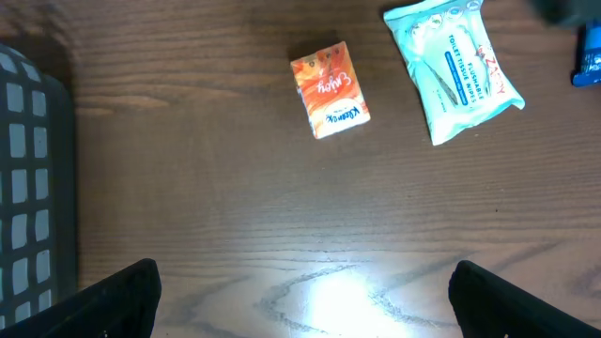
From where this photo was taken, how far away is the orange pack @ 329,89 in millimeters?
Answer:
271 mm
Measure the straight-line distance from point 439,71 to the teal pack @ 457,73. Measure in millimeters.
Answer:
17 mm
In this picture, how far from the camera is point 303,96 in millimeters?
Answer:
276 mm
